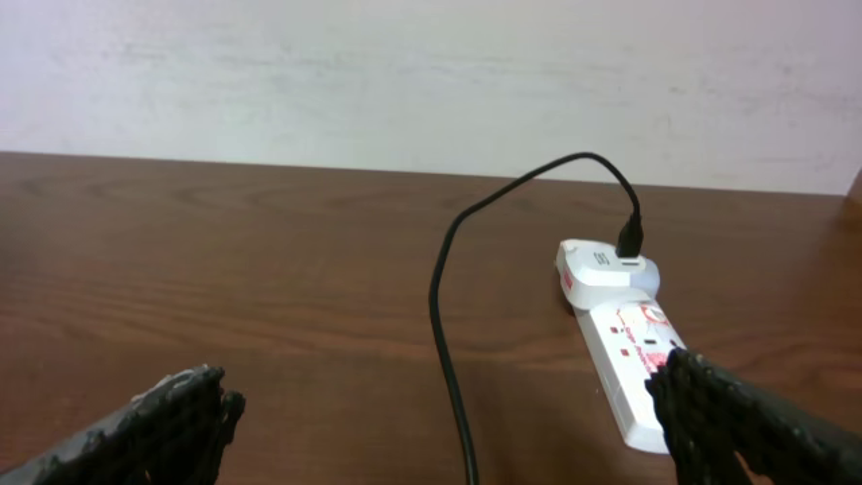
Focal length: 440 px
Only counting the approach direction, the white adapter seen at x=609, y=283 is forward of the fingertip plane by 23 centimetres.
In the photo, the white adapter seen at x=609, y=283 is found to the right of the gripper.
